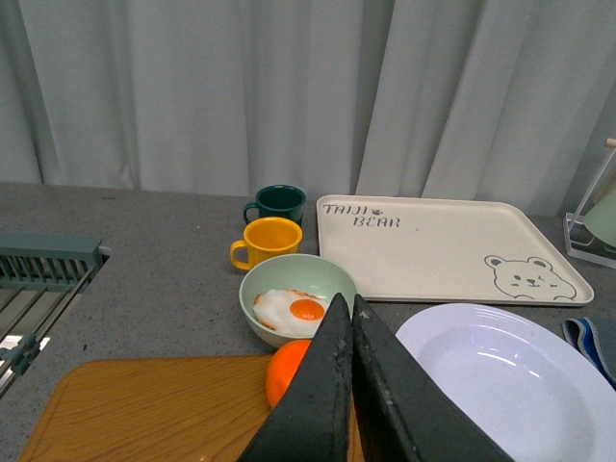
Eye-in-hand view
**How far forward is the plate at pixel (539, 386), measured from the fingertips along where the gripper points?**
0.189 m

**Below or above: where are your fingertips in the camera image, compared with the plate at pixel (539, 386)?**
above

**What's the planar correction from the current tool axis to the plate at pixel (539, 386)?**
right 0.234 m / down 0.270 m

